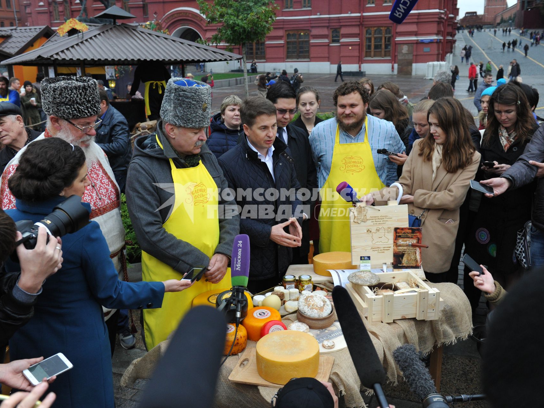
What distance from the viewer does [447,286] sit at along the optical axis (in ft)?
10.2

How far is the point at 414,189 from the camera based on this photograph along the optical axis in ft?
12.2

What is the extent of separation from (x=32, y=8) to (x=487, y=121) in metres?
52.2

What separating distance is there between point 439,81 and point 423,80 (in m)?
28.0

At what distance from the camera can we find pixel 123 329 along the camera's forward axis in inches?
157

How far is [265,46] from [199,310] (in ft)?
138

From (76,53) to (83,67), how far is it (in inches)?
53.3

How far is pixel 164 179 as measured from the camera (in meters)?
2.75

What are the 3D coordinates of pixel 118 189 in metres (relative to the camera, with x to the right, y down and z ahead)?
(-1.12, -0.10, 3.14)

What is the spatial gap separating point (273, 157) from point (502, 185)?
69.4 inches

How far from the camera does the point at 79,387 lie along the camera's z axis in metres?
2.02

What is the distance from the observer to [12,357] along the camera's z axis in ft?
6.75

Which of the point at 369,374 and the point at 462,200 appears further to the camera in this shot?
the point at 462,200

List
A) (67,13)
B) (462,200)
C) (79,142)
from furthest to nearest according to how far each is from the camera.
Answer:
(67,13) > (462,200) > (79,142)

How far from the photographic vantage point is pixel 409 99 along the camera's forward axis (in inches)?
858

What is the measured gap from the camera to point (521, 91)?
11.7ft

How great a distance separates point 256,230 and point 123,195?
3.21 m

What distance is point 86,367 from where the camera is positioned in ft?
6.70

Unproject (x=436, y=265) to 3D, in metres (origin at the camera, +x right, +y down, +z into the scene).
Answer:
(1.35, 0.51, 3.52)

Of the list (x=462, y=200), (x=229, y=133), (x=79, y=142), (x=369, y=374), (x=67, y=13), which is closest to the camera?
(x=369, y=374)

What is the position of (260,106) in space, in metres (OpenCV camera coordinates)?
(-0.08, -0.73, 3.21)

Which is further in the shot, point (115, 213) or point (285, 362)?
point (115, 213)
